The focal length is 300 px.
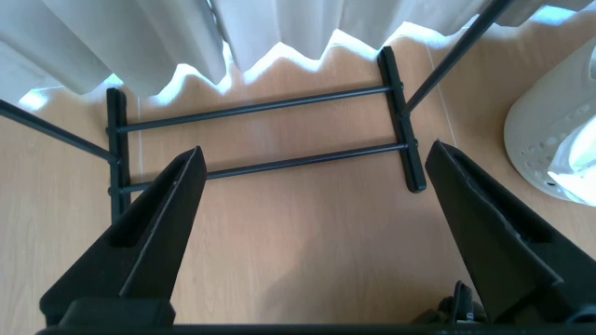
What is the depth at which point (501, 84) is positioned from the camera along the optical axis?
84.4 centimetres

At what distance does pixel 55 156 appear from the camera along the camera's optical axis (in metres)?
0.810

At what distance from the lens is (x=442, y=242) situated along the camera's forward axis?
29.49 inches

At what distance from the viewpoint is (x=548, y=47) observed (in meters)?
0.869

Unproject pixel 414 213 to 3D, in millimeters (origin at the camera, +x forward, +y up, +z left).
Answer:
(765, -115, -299)

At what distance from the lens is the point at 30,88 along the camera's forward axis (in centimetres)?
81.5

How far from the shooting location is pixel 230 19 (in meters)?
0.609

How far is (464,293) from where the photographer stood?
0.530 metres

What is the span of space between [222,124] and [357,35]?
0.439 metres

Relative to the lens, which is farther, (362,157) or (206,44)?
(362,157)

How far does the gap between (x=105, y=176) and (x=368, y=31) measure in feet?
2.580

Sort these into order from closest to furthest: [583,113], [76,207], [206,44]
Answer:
[583,113] → [206,44] → [76,207]

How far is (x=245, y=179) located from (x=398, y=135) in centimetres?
41.5

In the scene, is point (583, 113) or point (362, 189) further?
point (362, 189)

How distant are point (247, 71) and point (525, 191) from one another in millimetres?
804

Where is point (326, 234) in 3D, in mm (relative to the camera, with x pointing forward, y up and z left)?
(755, -164, -75)

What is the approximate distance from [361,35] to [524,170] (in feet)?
1.770

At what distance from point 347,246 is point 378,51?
54.5 centimetres

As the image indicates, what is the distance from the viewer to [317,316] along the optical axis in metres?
0.708

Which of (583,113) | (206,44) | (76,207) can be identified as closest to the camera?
(583,113)

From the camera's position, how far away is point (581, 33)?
0.877 metres

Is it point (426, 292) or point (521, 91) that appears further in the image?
point (521, 91)

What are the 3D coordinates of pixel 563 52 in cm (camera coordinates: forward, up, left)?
(86.2, 32.9, -76.3)
